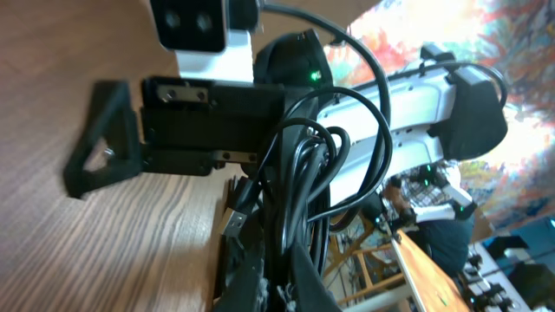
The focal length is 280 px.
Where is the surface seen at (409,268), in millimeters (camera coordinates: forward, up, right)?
(1382, -552, 652)

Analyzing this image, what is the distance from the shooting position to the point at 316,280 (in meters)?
0.066

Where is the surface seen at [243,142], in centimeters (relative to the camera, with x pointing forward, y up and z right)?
(20.1, 1.0, -2.5)

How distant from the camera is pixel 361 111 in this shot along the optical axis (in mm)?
298

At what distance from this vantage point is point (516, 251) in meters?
3.436

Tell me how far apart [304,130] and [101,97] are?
0.384 feet

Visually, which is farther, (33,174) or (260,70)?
(33,174)

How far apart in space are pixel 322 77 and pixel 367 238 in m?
1.768

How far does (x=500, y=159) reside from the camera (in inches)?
118.97

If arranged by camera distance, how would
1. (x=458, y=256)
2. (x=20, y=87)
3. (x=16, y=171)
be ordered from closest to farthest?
(x=16, y=171), (x=20, y=87), (x=458, y=256)

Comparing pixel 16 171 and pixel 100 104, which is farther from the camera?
pixel 16 171

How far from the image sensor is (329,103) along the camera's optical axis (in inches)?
11.49

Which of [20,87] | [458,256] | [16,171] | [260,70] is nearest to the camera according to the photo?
[260,70]

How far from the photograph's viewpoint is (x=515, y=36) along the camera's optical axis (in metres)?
2.284

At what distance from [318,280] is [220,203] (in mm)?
480

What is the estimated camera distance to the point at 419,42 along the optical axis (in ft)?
7.478

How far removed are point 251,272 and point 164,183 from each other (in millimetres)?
413

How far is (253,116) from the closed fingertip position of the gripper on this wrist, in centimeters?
11.3

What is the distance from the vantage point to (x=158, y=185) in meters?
0.432

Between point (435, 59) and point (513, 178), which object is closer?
point (435, 59)

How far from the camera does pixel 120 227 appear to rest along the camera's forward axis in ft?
1.140

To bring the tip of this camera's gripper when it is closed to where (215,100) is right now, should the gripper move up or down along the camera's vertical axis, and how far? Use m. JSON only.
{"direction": "up", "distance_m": 0.071}

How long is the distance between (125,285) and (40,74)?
0.302 metres

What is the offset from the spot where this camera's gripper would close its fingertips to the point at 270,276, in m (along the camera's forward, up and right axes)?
(-0.005, -0.004, -0.001)

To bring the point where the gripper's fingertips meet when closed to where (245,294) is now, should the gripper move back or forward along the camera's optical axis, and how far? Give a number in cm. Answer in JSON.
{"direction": "back", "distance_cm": 3.4}

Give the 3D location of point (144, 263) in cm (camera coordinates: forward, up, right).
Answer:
(34.5, -13.2, -16.5)

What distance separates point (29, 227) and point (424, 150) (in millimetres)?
436
